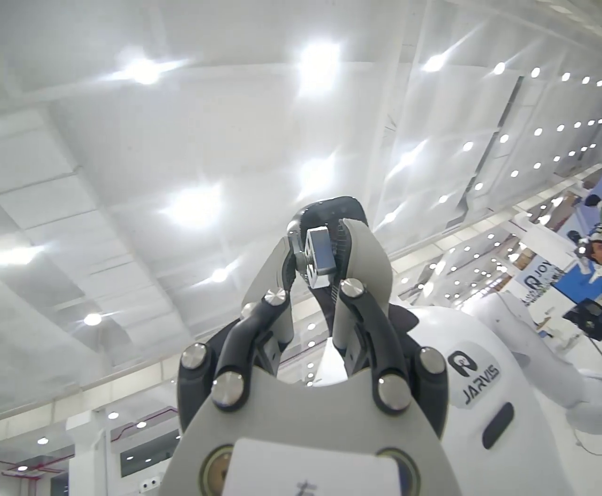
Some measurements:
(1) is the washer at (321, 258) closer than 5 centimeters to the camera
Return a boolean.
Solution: false
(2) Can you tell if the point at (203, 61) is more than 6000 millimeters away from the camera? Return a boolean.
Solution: false
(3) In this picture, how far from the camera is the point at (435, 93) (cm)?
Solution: Roughly 360.7 centimeters.
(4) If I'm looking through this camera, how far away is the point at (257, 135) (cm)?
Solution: Close to 305.0 centimeters.
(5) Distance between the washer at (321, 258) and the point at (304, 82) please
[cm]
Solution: Somewhere around 343.7 centimeters.
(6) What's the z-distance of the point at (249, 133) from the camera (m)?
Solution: It's roughly 3.003 meters from the lens.
